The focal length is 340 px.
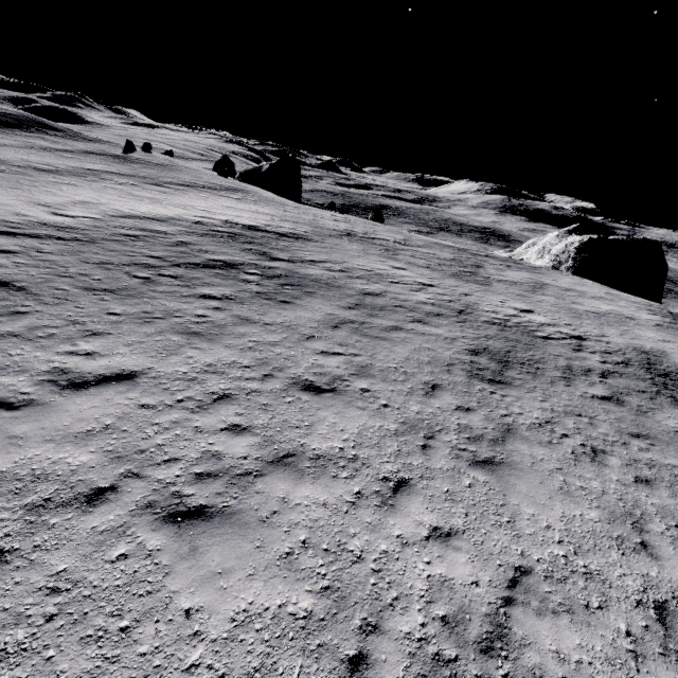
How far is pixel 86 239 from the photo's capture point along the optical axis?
48.4 feet

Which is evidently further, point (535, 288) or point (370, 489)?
point (535, 288)

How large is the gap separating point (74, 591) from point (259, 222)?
25.2 meters

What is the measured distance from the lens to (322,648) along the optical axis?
12.7 feet

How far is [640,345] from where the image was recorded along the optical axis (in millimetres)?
17250

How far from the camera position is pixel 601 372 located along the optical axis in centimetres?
1330

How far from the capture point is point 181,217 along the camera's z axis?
2227 centimetres

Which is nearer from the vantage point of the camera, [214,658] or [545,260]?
[214,658]

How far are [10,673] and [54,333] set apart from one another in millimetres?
7234

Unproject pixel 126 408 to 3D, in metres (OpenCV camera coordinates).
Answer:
(-4.14, 1.35, 6.61)

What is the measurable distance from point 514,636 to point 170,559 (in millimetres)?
4563

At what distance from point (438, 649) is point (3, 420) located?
753 centimetres

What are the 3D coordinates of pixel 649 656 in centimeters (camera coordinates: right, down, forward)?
(412, 420, 449)

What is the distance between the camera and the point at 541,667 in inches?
163

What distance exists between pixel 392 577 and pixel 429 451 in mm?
2927

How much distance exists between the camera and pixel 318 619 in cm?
412

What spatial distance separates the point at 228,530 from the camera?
4883 mm

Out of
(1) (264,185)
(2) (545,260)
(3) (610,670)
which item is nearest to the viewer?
(3) (610,670)

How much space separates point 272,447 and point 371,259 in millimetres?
18337

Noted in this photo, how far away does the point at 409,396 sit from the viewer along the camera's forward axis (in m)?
9.04

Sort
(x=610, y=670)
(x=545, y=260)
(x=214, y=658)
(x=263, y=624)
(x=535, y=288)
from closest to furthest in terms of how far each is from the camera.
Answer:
(x=214, y=658) → (x=263, y=624) → (x=610, y=670) → (x=535, y=288) → (x=545, y=260)

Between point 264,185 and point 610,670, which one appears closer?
point 610,670

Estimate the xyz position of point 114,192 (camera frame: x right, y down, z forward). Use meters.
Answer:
(-16.61, -10.87, 25.12)
